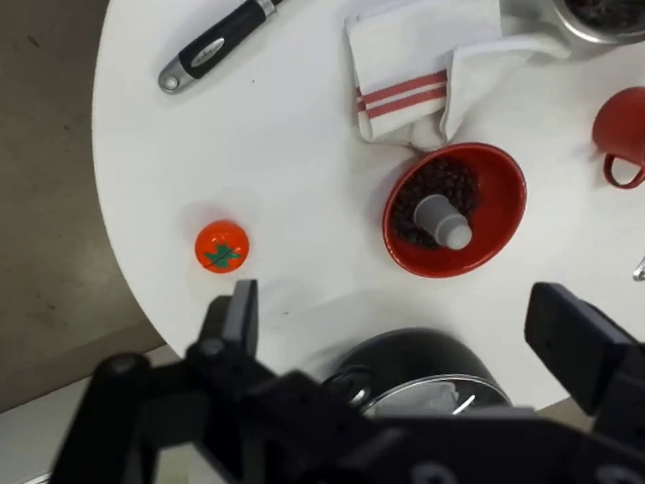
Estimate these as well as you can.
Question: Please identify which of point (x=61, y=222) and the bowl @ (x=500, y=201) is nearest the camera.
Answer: the bowl @ (x=500, y=201)

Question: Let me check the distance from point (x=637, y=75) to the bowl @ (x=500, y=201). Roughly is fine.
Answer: 20 cm

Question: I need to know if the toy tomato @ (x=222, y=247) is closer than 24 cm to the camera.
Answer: no

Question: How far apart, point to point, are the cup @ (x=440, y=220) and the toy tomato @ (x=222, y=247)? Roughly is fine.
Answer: 24 cm

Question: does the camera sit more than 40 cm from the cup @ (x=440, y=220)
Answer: yes

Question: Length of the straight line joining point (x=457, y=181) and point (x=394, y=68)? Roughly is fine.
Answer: 16 cm

